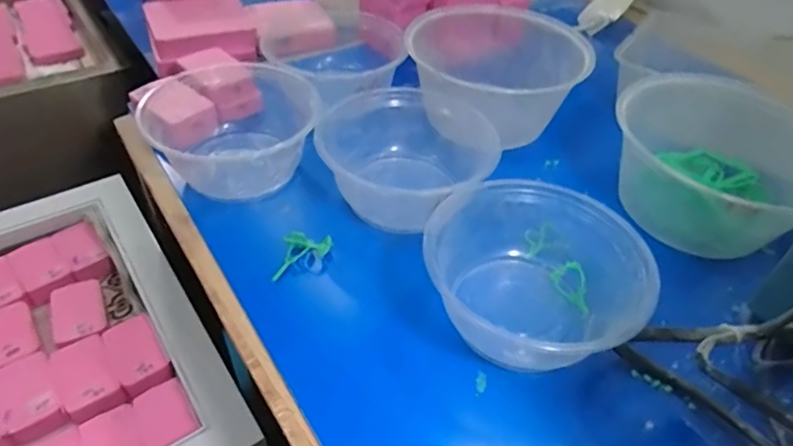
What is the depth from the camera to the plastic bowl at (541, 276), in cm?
35.4
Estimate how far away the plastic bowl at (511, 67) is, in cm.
51.7
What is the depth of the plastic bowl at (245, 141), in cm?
46.1
